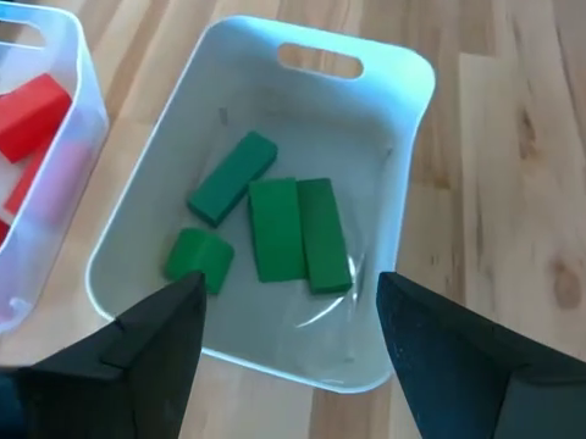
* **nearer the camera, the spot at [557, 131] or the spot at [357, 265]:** the spot at [357, 265]
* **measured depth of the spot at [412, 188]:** 11.6 inches
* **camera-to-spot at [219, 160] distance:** 11.3 inches
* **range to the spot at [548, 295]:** 10.5 inches
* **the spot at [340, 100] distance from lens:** 11.1 inches
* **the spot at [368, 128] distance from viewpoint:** 11.6 inches
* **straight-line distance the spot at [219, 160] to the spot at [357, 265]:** 4.8 inches
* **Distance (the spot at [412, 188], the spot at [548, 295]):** 4.4 inches
